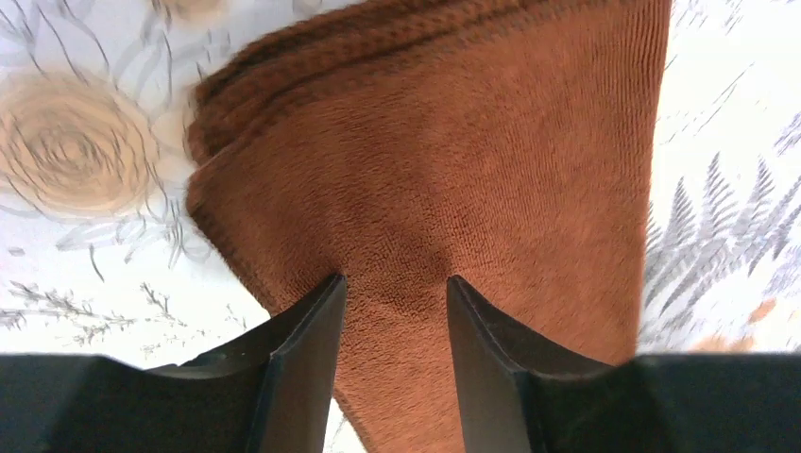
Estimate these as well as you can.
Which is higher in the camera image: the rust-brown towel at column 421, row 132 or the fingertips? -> In the camera image, the rust-brown towel at column 421, row 132 appears higher than the fingertips.
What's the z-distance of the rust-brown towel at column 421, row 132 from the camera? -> Roughly 13.7 cm.
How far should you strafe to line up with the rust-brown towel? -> Probably 0.9 cm right.
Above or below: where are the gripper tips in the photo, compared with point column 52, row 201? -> The gripper tips appear below point column 52, row 201 in the photo.
